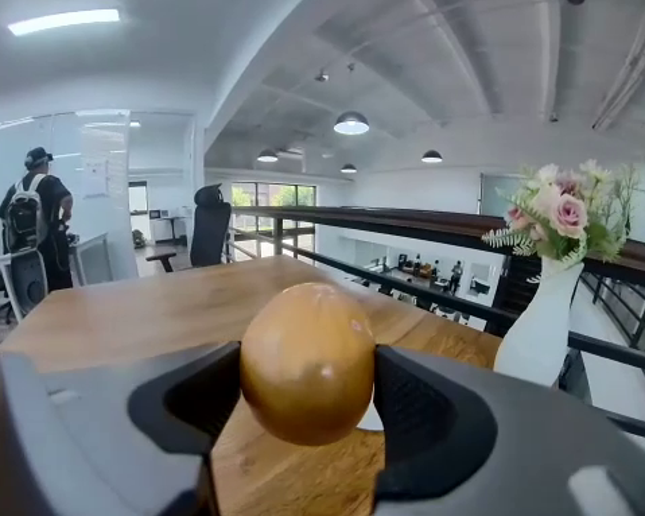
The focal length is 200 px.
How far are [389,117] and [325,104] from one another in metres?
1.774

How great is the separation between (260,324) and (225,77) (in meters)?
2.916

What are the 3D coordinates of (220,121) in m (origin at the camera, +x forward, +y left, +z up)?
(2.145, 1.328, 1.791)

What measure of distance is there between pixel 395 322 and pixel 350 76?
14.020 ft

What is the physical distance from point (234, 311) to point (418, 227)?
0.539 m

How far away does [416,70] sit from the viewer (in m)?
2.654

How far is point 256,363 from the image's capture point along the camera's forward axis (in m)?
0.077

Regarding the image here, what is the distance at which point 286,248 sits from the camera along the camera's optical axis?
122.5cm

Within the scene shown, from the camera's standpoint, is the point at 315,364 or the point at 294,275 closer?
the point at 315,364

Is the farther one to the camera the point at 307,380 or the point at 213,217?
the point at 213,217

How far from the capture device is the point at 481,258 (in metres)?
4.460

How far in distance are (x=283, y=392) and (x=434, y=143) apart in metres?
6.462

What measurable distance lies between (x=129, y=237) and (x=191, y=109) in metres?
2.034

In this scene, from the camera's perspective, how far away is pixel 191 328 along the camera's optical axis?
37.8cm

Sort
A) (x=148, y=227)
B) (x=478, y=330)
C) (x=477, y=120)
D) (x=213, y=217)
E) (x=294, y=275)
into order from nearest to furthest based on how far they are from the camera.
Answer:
1. (x=478, y=330)
2. (x=294, y=275)
3. (x=213, y=217)
4. (x=477, y=120)
5. (x=148, y=227)

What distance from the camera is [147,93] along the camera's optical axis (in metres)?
1.684

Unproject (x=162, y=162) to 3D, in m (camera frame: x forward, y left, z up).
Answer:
(3.648, 3.752, 2.234)

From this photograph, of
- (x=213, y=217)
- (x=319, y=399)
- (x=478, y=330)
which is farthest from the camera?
(x=213, y=217)

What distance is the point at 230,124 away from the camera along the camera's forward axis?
15.148ft

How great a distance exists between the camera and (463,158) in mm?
4352

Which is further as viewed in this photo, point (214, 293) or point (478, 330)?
point (214, 293)

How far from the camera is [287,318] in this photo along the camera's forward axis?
87 mm

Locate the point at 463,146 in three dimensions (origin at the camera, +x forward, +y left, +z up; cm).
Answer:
(424.2, -367.7, 279.3)
